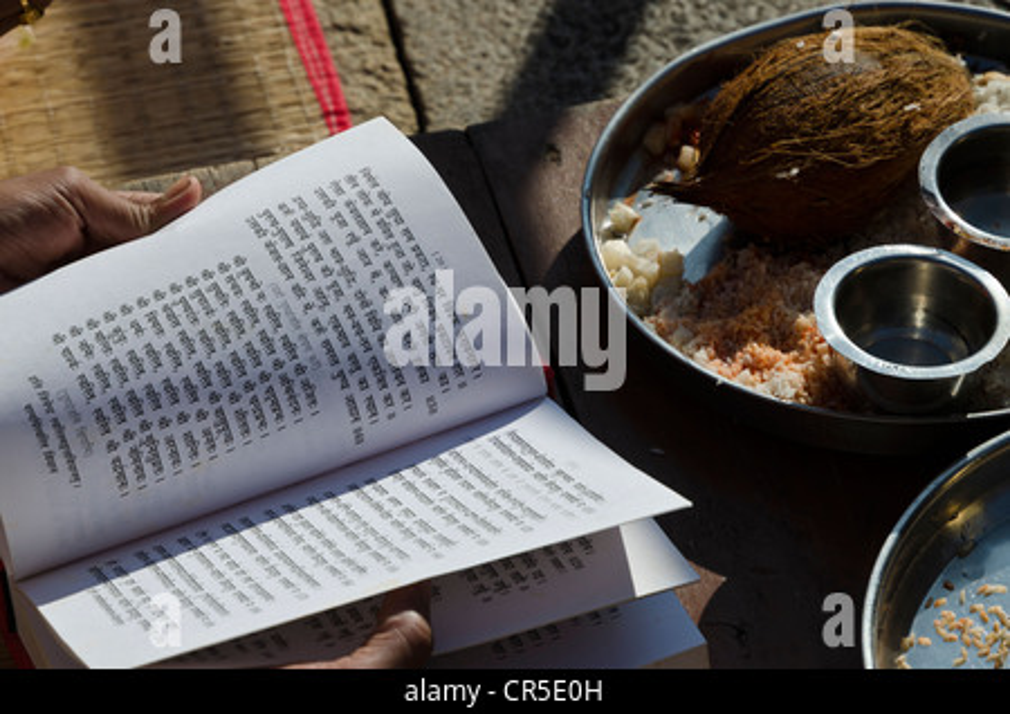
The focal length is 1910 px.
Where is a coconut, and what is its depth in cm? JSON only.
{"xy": [822, 133], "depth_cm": 72.1}
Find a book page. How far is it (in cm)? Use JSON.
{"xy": [353, 537], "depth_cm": 63.7}
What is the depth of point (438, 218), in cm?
69.6
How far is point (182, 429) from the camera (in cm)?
65.7
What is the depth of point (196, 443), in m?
0.658
